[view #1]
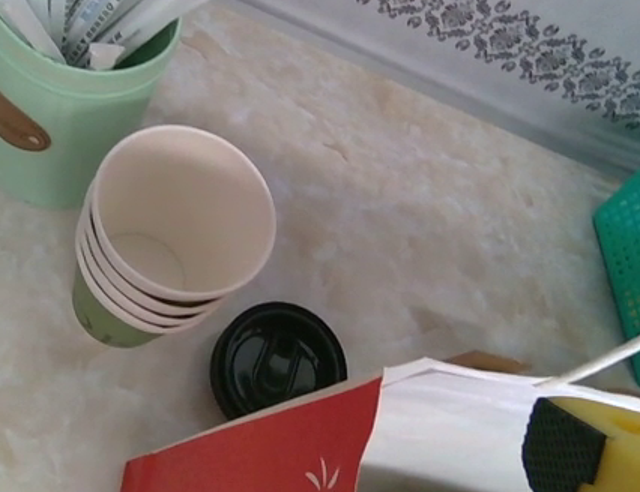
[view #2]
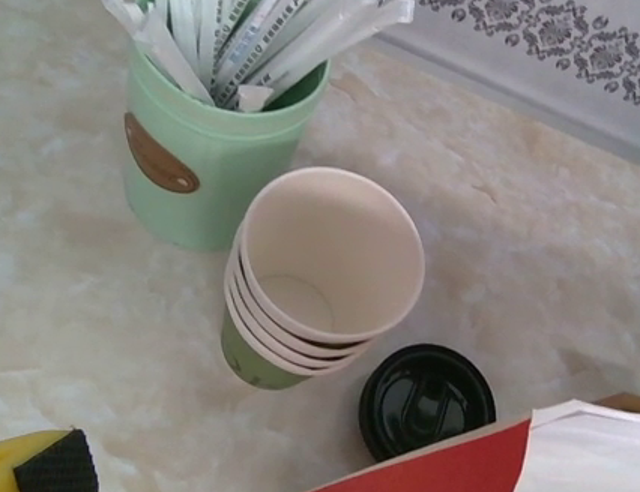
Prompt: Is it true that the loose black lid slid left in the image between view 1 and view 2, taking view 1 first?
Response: no

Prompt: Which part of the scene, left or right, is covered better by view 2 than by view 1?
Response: left

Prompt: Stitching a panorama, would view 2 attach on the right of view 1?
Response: no

